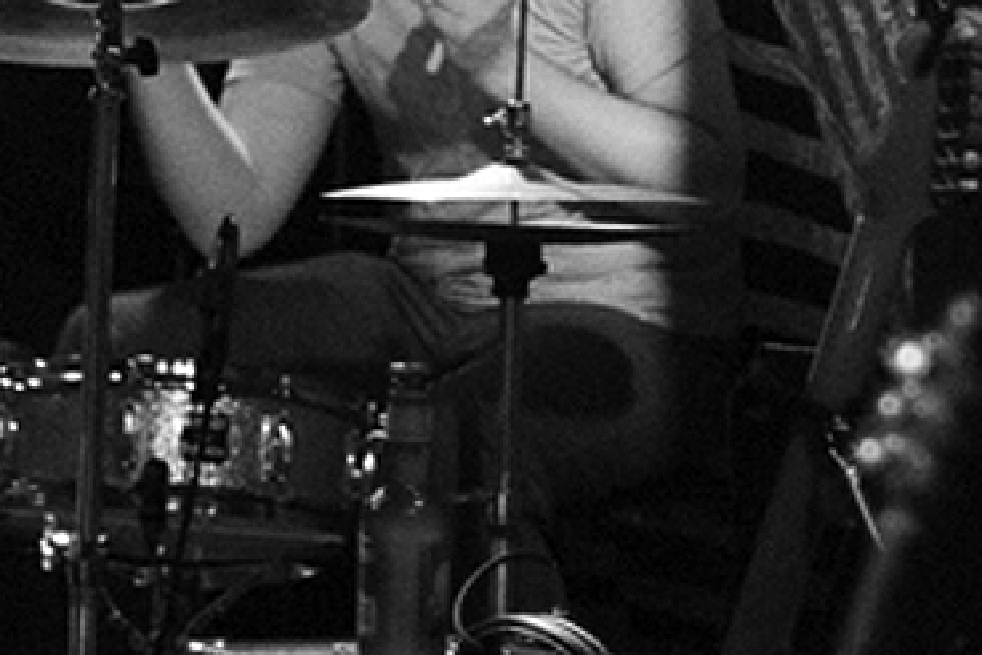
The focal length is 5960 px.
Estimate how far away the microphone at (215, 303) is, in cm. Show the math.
Edges: (226, 217), (207, 412)
Physical size across the line of sight ≈ 21.3 cm
Size in pixels = √((226 − 207)² + (412 − 217)²) = 196 px
Distance from the camera = focal length × physical size ÷ size in pixels = 5960 × 21.3 ÷ 196 = 647.7 cm
